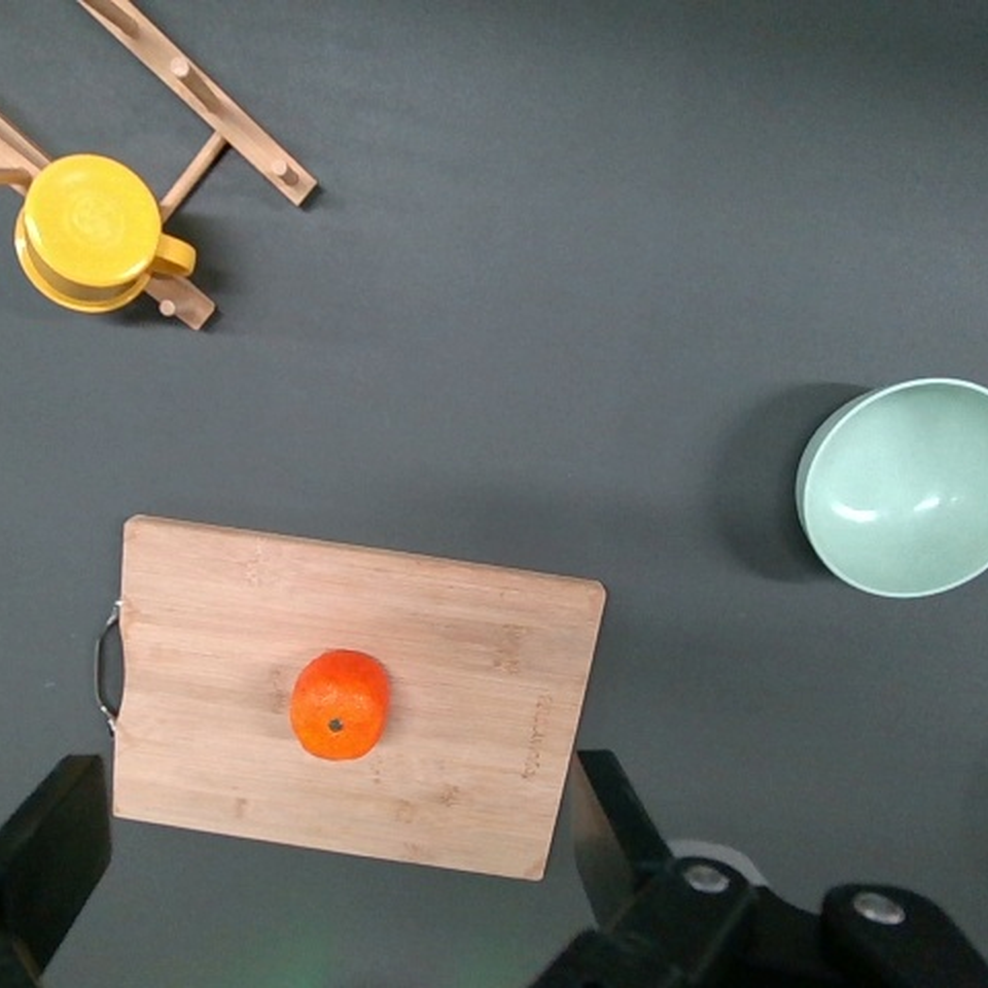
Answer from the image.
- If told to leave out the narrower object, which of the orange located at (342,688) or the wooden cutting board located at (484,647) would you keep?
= the wooden cutting board
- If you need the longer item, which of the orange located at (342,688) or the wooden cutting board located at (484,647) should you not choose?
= the orange
